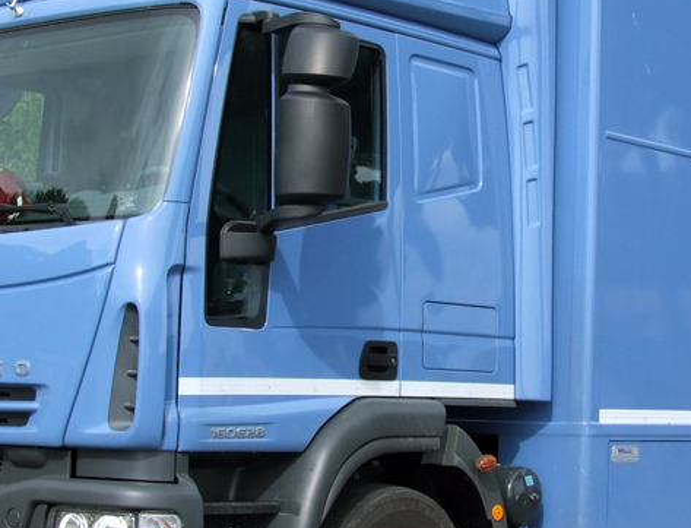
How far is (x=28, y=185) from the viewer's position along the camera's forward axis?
5.71 metres

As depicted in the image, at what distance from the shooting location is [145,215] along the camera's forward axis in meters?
5.30

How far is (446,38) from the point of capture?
6.38m

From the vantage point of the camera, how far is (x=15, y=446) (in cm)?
550

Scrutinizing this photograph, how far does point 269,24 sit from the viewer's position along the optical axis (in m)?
5.53

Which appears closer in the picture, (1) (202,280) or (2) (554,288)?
(1) (202,280)

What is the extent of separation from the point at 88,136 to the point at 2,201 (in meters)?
0.42

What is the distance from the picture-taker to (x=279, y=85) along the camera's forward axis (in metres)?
5.60

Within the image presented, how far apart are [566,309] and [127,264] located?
2145 millimetres

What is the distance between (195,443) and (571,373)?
1.93 m

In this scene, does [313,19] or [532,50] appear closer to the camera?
[313,19]

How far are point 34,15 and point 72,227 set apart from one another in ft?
3.52

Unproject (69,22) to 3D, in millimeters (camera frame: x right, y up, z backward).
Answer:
(-1054, 927, -5900)

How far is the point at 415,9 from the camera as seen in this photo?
6233 millimetres

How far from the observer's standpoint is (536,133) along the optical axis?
658 cm

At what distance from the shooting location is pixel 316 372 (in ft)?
18.7

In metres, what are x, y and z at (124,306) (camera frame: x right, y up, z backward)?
(-0.75, -0.14, -5.23)

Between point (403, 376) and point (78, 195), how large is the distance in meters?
1.47

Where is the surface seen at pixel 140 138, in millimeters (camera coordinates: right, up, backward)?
(-726, 450, -5468)

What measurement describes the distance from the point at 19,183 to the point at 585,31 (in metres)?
2.53

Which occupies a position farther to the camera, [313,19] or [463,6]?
[463,6]
